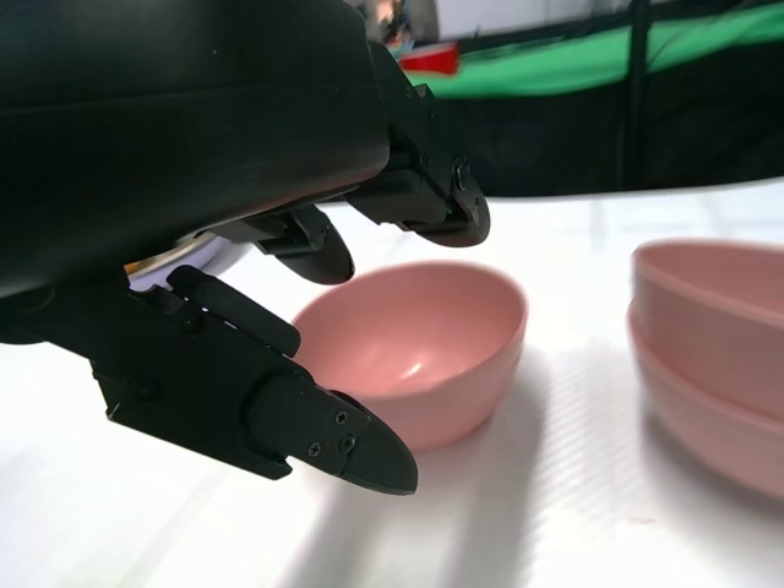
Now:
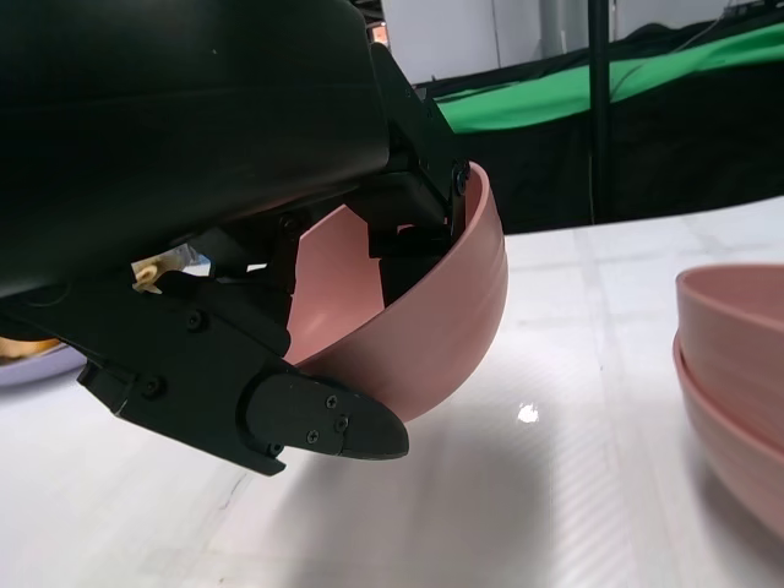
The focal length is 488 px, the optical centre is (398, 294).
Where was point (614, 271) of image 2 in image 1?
[623, 240]
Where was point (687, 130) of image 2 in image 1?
[723, 102]
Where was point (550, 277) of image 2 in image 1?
[565, 242]
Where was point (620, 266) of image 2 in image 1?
[630, 236]
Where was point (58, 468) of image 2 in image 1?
hidden
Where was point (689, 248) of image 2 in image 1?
[696, 222]
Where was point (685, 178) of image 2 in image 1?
[715, 150]
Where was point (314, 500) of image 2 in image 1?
hidden
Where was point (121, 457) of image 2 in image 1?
hidden
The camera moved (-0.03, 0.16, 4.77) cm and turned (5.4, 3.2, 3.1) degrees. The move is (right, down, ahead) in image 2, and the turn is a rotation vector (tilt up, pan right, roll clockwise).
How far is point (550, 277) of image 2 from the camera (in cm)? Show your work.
Same point in image 1: (565, 242)
Lens distortion: small
Corrected for the turn = (565, 242) rotated by (-5.4, -3.2, -3.1) degrees = (532, 281)
Parallax in x = 532 - 550 = -18 px
Pixels from centre = 532 - 398 = 134 px
Depth = (focal length · move right - pixels from centre · move ahead) / parallax = (488 · (-0.03) - 134 · 4.77) / (-18) = (-14.64 - 639.18) / (-18) = -653.82 / (-18) = 36.3 cm
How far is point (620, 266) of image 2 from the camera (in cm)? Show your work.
Same point in image 1: (630, 236)
Lens distortion: small
Corrected for the turn = (630, 236) rotated by (-5.4, -3.2, -3.1) degrees = (594, 272)
Parallax in x = 594 - 620 = -26 px
Pixels from centre = 594 - 398 = 196 px
Depth = (focal length · move right - pixels from centre · move ahead) / parallax = (488 · (-0.03) - 196 · 4.77) / (-26) = (-14.64 - 934.92) / (-26) = -949.56 / (-26) = 36.5 cm
